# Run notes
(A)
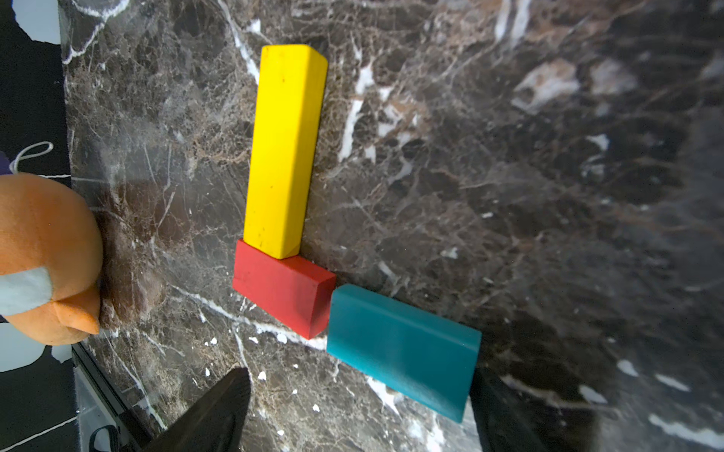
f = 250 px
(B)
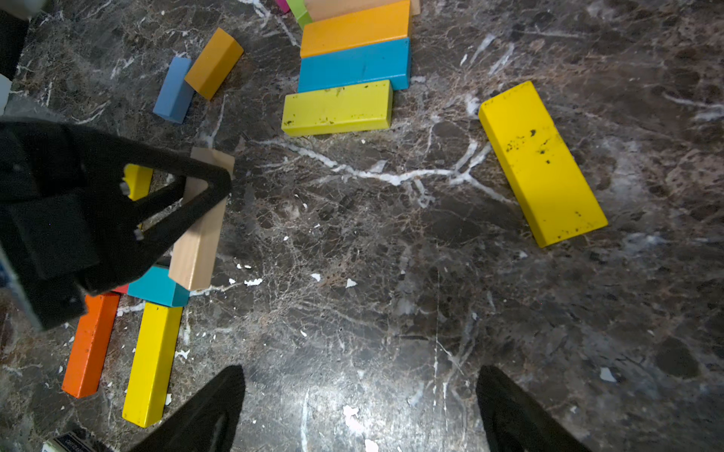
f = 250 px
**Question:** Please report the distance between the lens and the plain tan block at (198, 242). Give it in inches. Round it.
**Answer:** 7

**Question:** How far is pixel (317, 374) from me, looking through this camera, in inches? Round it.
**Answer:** 7

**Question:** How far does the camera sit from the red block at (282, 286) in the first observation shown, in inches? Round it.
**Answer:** 5

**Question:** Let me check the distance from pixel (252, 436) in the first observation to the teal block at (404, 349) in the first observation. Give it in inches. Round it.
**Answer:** 6

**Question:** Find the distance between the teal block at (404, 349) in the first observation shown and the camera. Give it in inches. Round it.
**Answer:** 4

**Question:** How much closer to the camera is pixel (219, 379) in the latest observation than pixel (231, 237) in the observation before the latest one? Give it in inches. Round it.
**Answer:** 3

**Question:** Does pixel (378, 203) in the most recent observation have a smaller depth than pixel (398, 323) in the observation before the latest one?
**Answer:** no

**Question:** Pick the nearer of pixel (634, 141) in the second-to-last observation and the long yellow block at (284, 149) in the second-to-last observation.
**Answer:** pixel (634, 141) in the second-to-last observation

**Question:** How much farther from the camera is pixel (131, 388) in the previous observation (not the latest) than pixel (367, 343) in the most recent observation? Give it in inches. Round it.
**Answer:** 5

